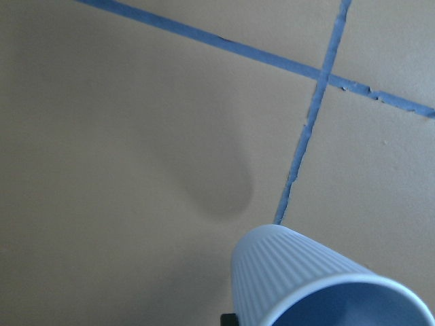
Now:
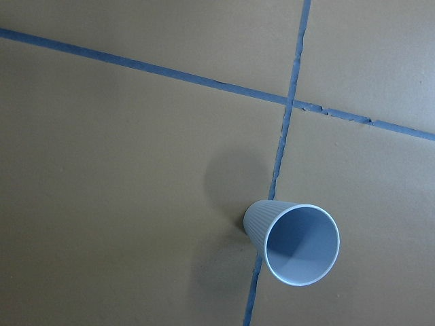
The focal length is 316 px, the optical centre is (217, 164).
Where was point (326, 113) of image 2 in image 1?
[375, 98]
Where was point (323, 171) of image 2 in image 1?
[361, 179]
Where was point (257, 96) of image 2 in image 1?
[277, 64]
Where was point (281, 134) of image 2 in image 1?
[305, 122]
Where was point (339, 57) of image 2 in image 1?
[404, 18]
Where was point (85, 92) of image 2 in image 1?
[33, 37]
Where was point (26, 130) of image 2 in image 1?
out of view
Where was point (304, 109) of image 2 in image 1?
[343, 89]
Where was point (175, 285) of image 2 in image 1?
[139, 311]
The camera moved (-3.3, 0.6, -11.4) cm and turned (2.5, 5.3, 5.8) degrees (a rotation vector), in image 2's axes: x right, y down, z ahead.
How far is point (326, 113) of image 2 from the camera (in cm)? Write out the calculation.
Match in image 1: (375, 98)
Lens distortion: small
Without the rotation = (375, 98) rotated by (-2.5, -5.3, -5.8) degrees = (333, 101)
Parallax in y = 101 - 113 = -12 px
Pixels from centre = 101 - 164 = -63 px
Depth = (focal length * move down - pixels from centre * move ahead) / parallax = (316 * 0.6 - (-63) * (-11.4)) / (-12) = (189.6 - 718.2) / (-12) = -528.6 / (-12) = 44.1 cm
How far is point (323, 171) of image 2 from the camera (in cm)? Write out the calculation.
Match in image 1: (361, 179)
Lens distortion: small
Without the rotation = (361, 179) rotated by (-2.5, -5.3, -5.8) degrees = (329, 179)
Parallax in y = 179 - 171 = 8 px, too small to triangulate
Depth by eye: about 43.6 cm
